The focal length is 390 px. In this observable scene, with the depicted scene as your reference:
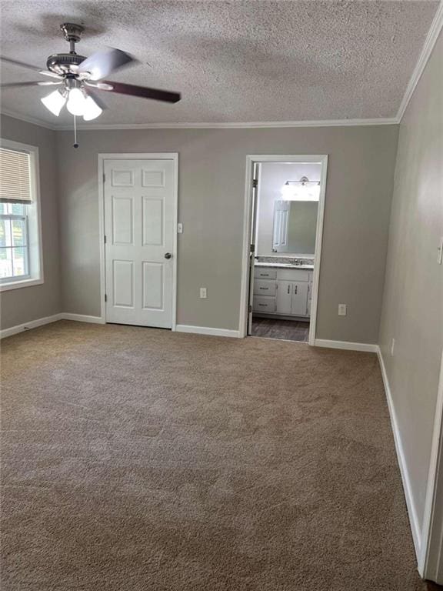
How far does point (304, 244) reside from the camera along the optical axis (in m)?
6.02

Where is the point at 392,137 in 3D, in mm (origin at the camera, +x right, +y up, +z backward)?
(1694, 1564, -3908)

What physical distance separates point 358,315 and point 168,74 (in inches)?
116

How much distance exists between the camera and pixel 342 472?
7.09 ft

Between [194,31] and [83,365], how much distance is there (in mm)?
2781

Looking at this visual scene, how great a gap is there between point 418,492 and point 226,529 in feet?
2.83

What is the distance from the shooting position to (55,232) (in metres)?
5.00

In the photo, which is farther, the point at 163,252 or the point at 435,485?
the point at 163,252

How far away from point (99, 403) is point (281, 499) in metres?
1.54

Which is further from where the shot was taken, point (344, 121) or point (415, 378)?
point (344, 121)

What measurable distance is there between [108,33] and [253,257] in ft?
9.11

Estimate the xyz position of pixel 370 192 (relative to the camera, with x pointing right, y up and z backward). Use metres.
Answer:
(1.52, 1.05, -4.04)

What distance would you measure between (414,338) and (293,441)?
3.16 feet

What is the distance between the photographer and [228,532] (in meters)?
1.73

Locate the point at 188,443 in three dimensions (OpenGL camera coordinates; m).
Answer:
(-0.20, -0.90, -2.41)

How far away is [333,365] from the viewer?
12.5ft

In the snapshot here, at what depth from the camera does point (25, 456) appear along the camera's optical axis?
2225 mm

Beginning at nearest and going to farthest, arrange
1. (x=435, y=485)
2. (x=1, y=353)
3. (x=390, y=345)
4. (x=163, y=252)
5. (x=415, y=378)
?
(x=435, y=485) < (x=415, y=378) < (x=390, y=345) < (x=1, y=353) < (x=163, y=252)

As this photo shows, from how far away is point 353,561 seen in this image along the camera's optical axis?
5.25 ft

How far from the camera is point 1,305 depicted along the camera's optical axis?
4246mm

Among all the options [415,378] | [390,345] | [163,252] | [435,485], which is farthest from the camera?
[163,252]

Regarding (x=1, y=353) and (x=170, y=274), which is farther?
(x=170, y=274)

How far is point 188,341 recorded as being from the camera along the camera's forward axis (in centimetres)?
443
